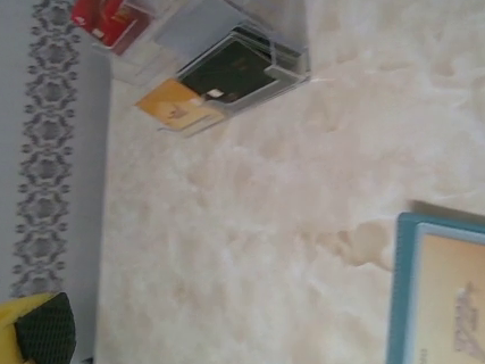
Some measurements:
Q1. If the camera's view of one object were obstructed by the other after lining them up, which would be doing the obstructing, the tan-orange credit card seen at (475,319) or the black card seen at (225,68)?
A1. the tan-orange credit card

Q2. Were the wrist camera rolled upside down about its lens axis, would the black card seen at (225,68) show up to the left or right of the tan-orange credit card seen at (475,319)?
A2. right

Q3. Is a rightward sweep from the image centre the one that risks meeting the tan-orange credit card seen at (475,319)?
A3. yes

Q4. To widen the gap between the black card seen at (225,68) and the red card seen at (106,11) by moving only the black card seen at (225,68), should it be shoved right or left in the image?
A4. right

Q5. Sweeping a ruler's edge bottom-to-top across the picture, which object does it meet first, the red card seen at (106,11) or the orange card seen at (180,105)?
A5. the orange card

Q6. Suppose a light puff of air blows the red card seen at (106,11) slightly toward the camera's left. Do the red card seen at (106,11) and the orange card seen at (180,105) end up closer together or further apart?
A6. further apart

